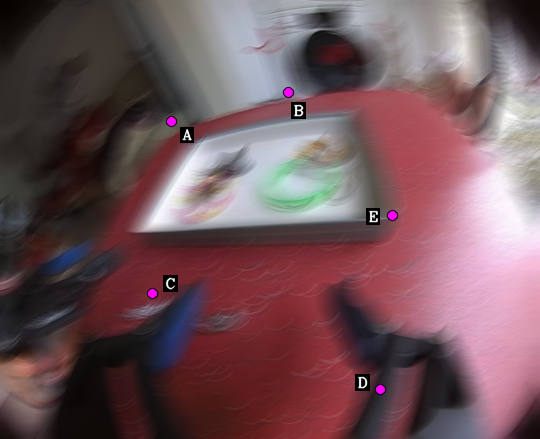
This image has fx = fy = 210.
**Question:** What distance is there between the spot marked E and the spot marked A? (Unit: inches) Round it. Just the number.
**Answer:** 46

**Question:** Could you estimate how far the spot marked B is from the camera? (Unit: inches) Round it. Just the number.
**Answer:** 37

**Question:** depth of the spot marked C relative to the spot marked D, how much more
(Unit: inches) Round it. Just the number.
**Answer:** 7

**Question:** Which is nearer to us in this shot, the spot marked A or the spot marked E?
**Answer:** spot marked E

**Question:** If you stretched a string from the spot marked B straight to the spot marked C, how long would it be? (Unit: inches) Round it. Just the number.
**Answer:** 45

